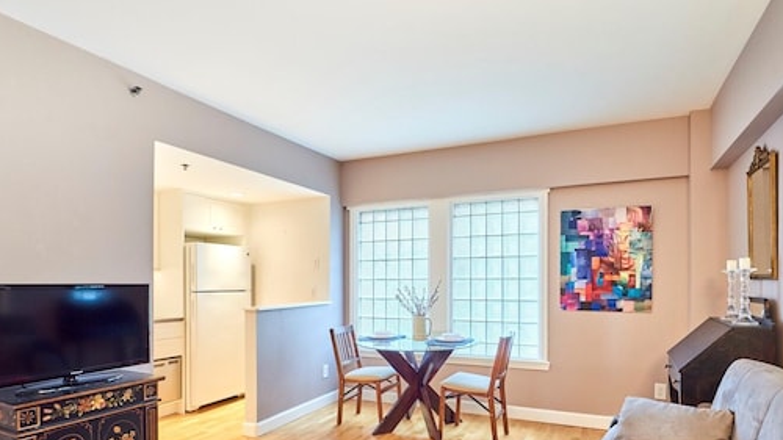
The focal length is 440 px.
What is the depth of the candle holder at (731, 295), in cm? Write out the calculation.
Opposite edges: (734, 263), (733, 320)
Real size ≈ 39.5 cm
Apparent size = √((734 − 733)² + (320 − 263)²) = 57 px
Depth = focal length × real size / apparent size = 440 × 39.5 / 57 = 304.9 cm
